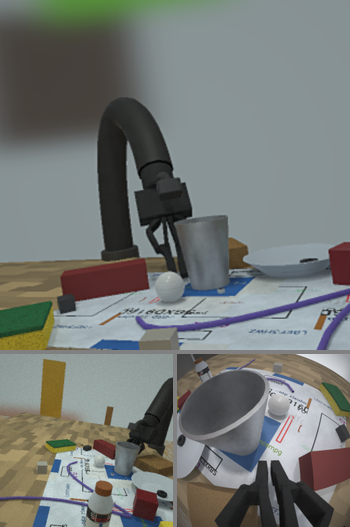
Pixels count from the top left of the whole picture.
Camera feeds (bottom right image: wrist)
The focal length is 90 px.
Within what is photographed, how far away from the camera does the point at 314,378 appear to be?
0.765 ft

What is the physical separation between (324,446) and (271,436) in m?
0.103

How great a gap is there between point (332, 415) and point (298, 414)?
0.329 ft

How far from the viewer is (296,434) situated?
0.485 feet

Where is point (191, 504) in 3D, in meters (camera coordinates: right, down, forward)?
(-0.106, 0.092, 0.073)

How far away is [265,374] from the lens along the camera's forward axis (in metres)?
0.227

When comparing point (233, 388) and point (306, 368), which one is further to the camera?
point (306, 368)

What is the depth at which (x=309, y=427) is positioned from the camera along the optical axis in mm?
153

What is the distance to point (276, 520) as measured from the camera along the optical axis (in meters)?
0.096

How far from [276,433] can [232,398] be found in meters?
0.090

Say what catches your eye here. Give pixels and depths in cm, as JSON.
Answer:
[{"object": "block", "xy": [330, 466], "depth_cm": 8.6}, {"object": "box", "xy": [211, 507], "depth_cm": 7.5}, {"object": "cup", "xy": [226, 409], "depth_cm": 11.1}, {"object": "plate", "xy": [181, 454], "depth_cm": 13.3}, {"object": "ball", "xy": [279, 404], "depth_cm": 13.0}, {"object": "gear", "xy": [182, 440], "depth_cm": 13.7}]

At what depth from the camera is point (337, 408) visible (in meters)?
0.155

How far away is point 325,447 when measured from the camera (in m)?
0.138

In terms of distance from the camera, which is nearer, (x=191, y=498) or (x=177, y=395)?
(x=191, y=498)

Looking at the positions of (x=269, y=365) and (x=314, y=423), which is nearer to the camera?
(x=314, y=423)

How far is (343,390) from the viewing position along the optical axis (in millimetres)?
227

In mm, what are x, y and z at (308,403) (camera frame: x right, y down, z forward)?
(106, -89, 178)
